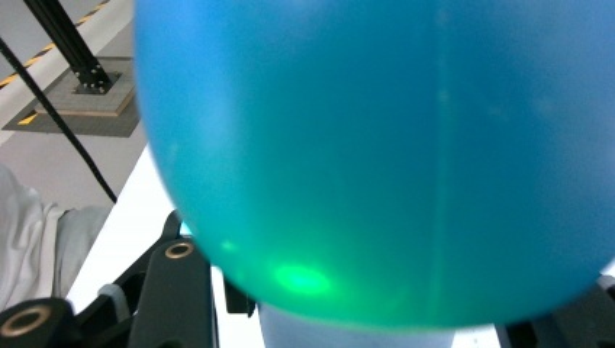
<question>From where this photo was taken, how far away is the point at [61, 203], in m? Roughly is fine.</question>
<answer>approx. 1.13 meters</answer>
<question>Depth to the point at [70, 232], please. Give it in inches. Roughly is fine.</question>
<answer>approx. 15 inches</answer>
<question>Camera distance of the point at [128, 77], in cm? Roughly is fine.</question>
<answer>approx. 157 centimeters</answer>
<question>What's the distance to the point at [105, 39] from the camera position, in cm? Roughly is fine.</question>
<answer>approx. 187 centimeters</answer>
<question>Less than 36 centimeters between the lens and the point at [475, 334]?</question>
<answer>yes</answer>
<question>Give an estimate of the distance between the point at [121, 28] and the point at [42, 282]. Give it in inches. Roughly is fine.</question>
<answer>approx. 82 inches</answer>
